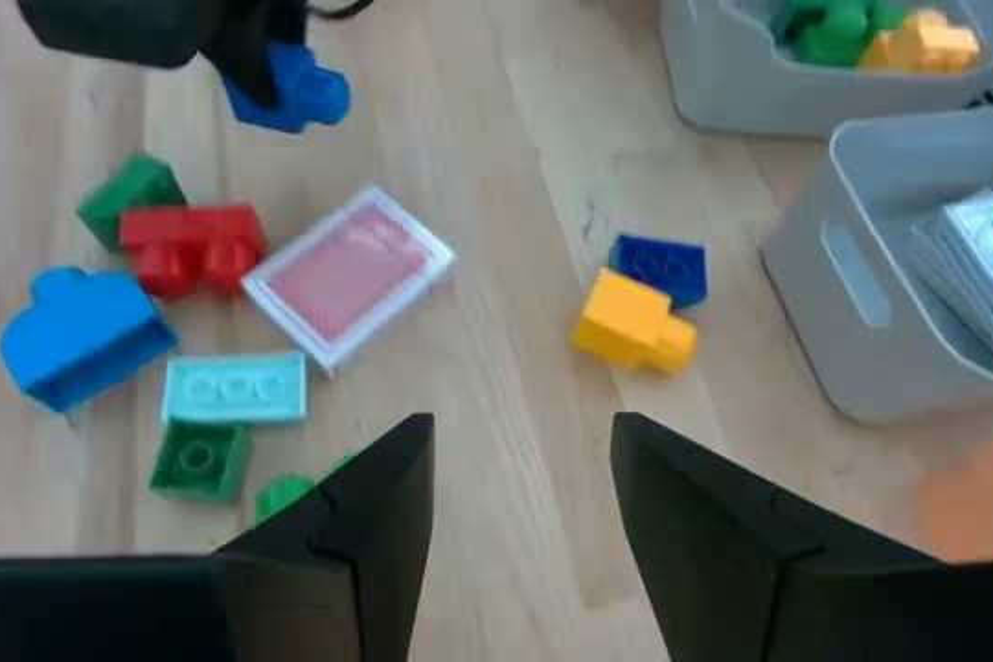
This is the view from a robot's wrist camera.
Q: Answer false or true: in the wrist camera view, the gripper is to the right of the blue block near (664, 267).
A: False
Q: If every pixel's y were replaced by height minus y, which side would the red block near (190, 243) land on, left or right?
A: Left
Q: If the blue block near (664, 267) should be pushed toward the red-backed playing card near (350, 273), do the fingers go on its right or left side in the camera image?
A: Right
